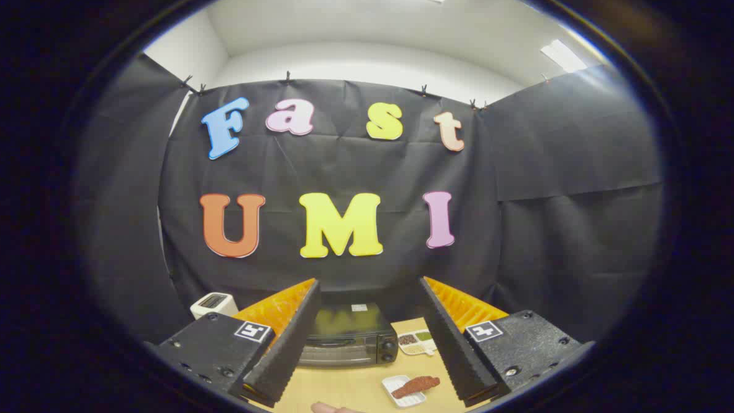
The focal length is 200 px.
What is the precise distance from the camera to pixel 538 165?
71.4 cm

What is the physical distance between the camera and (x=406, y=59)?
1.07m

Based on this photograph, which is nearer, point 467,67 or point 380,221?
point 380,221

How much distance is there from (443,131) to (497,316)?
3.676 feet

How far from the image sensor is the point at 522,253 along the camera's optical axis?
78.7cm

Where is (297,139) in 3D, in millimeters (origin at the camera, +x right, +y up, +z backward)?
(-319, 351, -822)

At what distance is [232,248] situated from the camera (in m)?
0.69

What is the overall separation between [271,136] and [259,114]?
18.0cm

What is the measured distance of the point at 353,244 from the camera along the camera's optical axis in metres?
0.82

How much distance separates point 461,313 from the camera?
0.09 m

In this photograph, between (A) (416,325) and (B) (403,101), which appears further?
(B) (403,101)

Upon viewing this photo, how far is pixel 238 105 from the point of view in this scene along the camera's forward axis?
73.8cm

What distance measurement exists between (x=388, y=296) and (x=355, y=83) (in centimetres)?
128.8

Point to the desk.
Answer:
[347, 389]

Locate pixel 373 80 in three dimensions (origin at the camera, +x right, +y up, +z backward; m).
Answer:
(0.034, 0.875, -0.971)

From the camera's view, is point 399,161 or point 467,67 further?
point 467,67

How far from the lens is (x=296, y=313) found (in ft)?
0.31

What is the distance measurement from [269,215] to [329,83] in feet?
2.79

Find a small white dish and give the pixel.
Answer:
[410,402]
